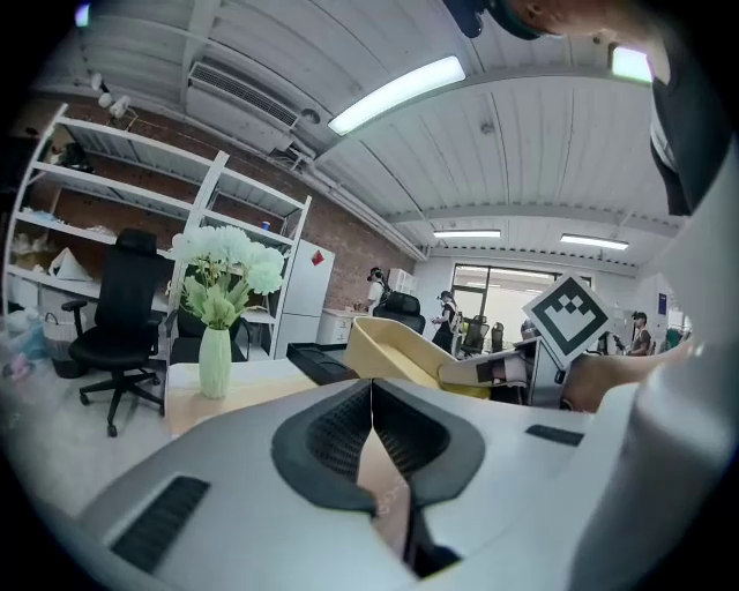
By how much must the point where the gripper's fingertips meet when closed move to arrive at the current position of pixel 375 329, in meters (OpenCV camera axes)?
(0.003, -0.002, 0.154)

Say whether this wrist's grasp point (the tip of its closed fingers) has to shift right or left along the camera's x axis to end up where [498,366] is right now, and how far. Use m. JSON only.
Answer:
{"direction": "right", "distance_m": 0.119}

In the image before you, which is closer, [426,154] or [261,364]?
[261,364]

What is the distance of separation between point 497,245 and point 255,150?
4678mm

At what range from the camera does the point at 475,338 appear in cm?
342.9

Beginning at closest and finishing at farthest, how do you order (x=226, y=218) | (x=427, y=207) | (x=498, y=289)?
(x=226, y=218) → (x=427, y=207) → (x=498, y=289)

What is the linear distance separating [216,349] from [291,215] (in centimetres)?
219.9

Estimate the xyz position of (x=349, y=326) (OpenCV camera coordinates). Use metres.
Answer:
(-0.289, 0.440, 2.538)

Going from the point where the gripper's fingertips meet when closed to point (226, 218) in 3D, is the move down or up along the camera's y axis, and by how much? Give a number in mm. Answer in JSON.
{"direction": "up", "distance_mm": 721}

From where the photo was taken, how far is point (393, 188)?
2549mm

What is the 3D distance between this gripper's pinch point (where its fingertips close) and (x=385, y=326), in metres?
0.160

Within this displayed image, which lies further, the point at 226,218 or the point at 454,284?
the point at 454,284

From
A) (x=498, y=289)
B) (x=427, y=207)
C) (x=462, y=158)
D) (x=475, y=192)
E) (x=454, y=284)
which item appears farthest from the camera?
(x=454, y=284)

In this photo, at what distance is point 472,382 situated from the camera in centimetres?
15.7

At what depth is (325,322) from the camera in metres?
2.456

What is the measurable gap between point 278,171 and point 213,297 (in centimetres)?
261.5

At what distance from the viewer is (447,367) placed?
7.44 inches

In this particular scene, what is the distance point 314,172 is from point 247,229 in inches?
48.36

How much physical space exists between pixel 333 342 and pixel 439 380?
227.9 centimetres

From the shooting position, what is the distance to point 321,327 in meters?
2.486

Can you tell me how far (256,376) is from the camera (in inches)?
13.24

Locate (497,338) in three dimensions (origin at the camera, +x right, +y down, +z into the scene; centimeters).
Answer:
(229.6, 76.3, 267.5)

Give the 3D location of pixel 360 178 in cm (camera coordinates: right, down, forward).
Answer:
(-12.5, -185.2, 242.6)

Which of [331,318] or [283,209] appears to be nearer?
[283,209]

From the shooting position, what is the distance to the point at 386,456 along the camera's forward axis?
20.7cm

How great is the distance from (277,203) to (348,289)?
6.049 ft

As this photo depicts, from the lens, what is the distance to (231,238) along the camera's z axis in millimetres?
187
